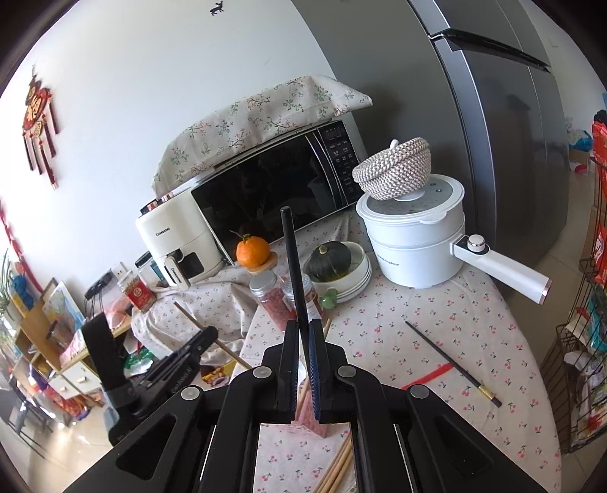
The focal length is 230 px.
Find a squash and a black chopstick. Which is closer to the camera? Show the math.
Squash: pixel (329, 262), depth ≈ 50.6 cm
Black chopstick: pixel (473, 380), depth ≈ 25.5 cm
Comparison: 25.5 < 50.6
Closer to the camera: black chopstick
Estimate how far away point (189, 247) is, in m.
0.652
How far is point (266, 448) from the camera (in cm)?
30.5
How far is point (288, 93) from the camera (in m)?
0.456
